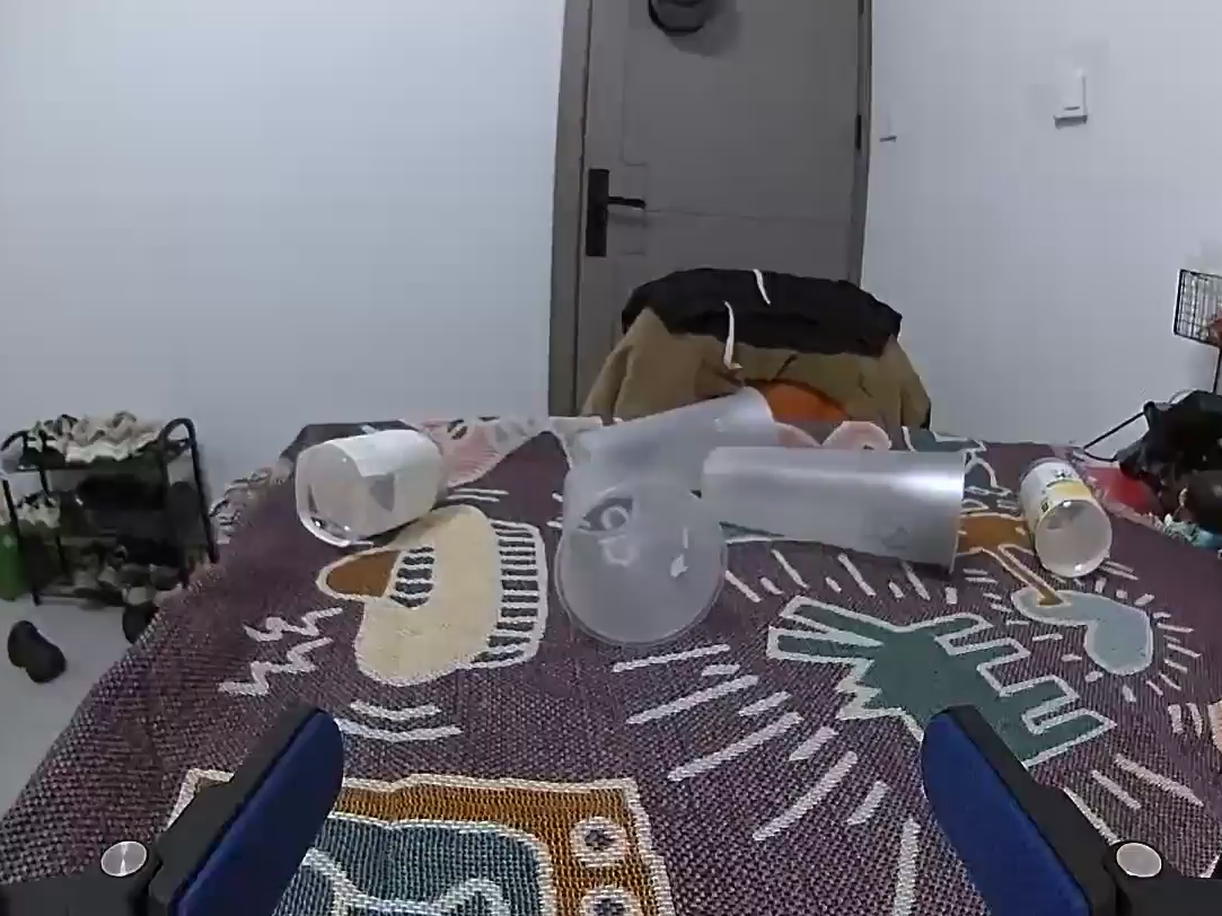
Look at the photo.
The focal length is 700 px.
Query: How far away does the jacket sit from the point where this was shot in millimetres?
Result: The jacket sits about 1211mm away.
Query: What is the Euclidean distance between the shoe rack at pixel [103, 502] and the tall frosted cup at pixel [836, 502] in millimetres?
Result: That's roughly 1905mm.
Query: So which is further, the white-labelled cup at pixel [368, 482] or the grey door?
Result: I think the grey door.
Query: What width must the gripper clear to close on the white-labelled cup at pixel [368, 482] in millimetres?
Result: That'd be about 69mm.
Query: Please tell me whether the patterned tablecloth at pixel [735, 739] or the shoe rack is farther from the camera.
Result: The shoe rack is the more distant one.
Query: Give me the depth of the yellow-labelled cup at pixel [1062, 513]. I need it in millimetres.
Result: 435mm.
